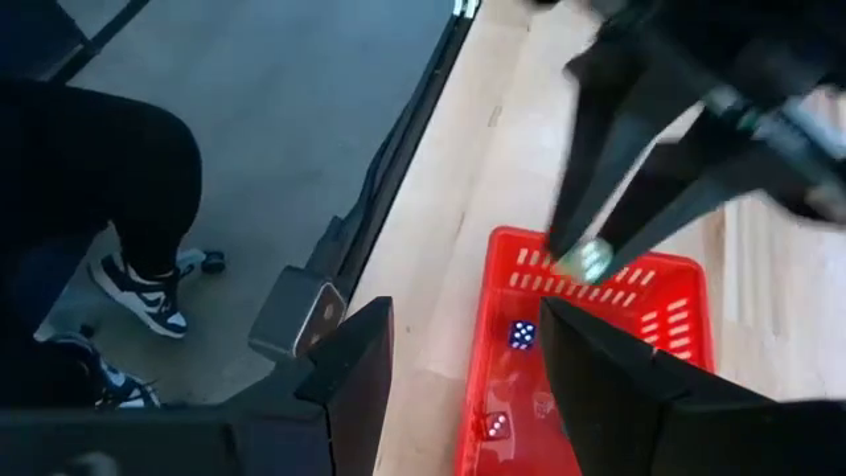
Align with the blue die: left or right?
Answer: right
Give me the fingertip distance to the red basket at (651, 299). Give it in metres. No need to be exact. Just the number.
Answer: 0.18
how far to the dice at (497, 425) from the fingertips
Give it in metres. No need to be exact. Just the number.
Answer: 0.15
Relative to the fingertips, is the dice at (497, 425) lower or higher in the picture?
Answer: lower
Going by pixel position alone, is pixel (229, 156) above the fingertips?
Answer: yes
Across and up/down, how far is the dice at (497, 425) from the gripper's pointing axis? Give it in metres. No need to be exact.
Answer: 0.02 right, 0.12 down
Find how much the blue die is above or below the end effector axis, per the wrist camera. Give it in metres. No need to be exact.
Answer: 0.09 down
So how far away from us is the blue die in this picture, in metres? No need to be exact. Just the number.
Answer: 0.25
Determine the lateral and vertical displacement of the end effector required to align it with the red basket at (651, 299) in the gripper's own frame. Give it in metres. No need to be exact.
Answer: 0.12 right, 0.07 down
